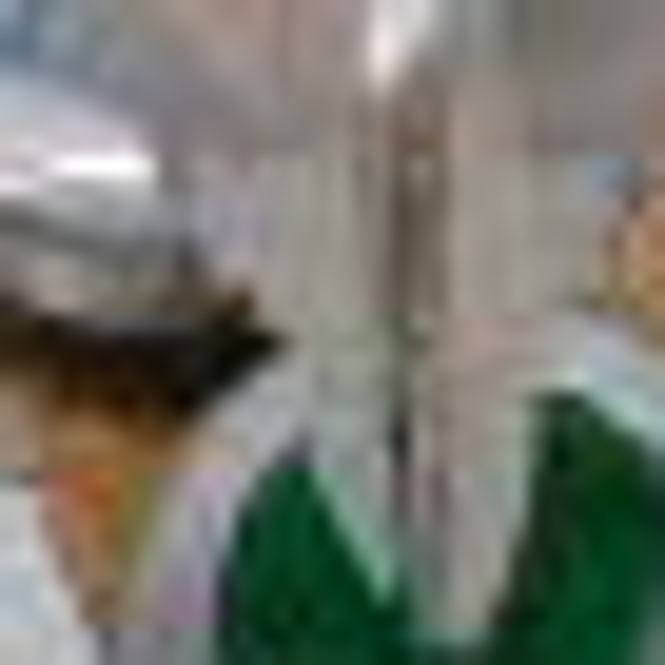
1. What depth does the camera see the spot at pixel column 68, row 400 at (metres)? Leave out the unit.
0.241
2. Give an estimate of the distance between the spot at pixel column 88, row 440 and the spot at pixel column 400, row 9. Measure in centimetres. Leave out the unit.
6.1
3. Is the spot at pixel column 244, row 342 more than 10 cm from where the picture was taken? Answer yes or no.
Yes.
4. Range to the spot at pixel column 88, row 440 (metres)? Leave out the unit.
0.238
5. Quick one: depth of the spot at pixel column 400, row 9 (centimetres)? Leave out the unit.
21.7
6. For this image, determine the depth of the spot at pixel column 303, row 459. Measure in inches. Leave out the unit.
7.4
